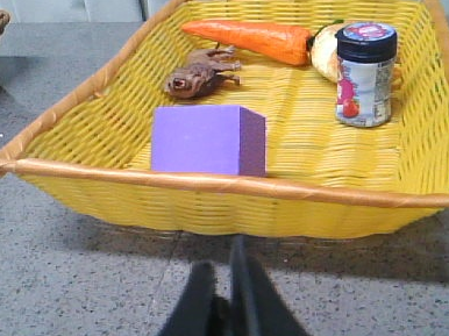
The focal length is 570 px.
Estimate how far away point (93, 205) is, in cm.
37.2
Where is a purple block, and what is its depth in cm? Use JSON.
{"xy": [208, 141], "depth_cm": 34.7}
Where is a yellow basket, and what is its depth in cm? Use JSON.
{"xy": [199, 197], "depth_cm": 33.3}
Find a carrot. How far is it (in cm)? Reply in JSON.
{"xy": [244, 41], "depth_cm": 60.6}
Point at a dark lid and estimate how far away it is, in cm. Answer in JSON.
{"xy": [366, 48], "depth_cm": 45.1}
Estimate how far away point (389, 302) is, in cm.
33.2
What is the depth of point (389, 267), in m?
0.356
